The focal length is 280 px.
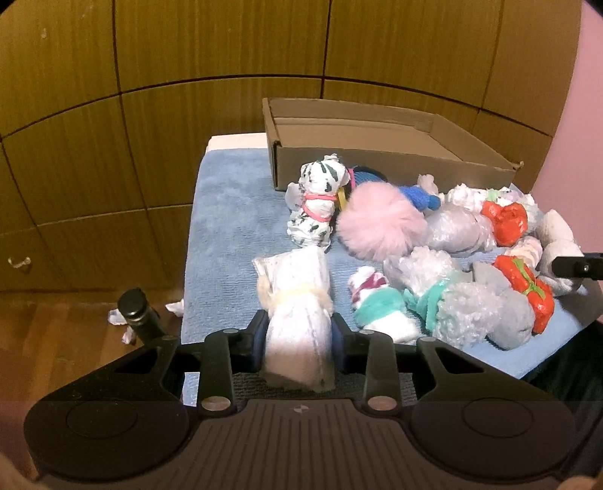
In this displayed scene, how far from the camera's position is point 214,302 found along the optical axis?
0.548ft

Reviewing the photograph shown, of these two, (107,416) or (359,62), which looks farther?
(359,62)

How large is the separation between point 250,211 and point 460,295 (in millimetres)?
172

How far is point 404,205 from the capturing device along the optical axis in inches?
7.11

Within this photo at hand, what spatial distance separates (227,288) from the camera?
0.175m

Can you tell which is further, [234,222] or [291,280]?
[234,222]

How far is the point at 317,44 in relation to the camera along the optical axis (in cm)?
34.3

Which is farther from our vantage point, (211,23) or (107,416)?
(211,23)

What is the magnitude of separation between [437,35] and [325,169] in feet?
1.472

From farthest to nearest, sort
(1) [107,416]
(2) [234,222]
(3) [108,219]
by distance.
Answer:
(3) [108,219] → (2) [234,222] → (1) [107,416]

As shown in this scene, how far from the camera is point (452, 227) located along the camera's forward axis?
18.8cm

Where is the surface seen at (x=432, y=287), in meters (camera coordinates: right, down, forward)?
(0.075, 0.019, 0.151)

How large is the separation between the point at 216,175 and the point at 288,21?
268 millimetres

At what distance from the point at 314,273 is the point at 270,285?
0.080 feet

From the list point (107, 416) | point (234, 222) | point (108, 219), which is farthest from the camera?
point (108, 219)

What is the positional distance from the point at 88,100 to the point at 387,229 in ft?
1.586

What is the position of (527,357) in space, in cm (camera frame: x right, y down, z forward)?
(16.4, 7.5, 14.7)

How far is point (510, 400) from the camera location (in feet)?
0.163

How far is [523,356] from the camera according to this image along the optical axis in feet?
0.483

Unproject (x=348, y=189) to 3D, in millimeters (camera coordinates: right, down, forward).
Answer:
(33, -48, 204)

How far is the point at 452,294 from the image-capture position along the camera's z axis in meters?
0.134

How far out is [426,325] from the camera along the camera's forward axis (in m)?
0.147

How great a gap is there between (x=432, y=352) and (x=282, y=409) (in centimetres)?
5.4
